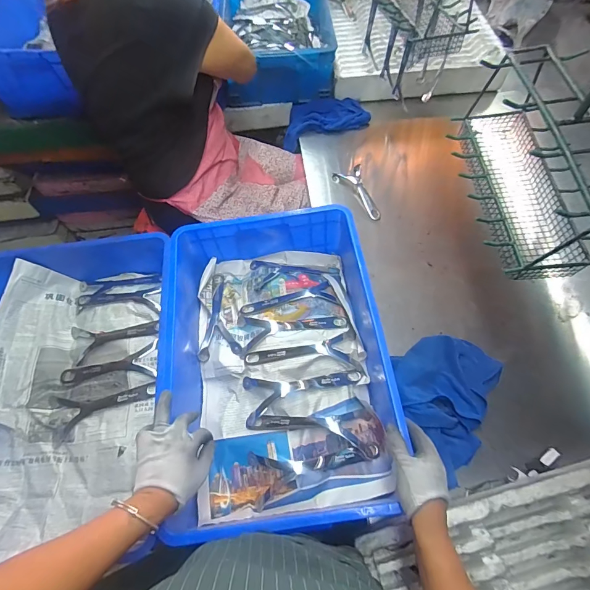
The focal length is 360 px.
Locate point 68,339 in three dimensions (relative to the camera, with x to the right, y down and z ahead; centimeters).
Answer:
(-44.0, 8.6, 70.4)

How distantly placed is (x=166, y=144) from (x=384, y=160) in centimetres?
76.1

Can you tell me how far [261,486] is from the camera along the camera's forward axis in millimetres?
599

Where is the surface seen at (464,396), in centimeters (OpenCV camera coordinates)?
(33.2, 19.9, 70.8)

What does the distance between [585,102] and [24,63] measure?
133.8 cm

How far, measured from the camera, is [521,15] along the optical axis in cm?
121.5

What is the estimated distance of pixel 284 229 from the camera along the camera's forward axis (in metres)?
0.740

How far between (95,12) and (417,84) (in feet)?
2.653

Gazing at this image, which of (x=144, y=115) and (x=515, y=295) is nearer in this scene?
(x=144, y=115)

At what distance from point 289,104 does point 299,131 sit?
11.8 centimetres

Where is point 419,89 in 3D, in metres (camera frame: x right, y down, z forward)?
(0.355, -0.584, 1.027)

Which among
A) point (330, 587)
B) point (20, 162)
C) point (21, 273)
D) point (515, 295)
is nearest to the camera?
point (330, 587)

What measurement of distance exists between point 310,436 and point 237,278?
1.193ft

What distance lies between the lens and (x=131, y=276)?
30.56 inches

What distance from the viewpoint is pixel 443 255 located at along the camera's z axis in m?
0.911

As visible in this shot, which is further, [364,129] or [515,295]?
[364,129]

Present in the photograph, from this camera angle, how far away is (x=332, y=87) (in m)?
1.119

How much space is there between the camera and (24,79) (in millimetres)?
1061

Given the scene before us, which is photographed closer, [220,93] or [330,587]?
[330,587]

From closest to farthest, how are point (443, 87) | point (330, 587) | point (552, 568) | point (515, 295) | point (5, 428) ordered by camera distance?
point (330, 587)
point (552, 568)
point (5, 428)
point (515, 295)
point (443, 87)

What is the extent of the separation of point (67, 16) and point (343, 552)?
943 mm

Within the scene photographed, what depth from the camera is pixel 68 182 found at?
1.394 meters

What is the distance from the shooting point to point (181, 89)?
27.76 inches
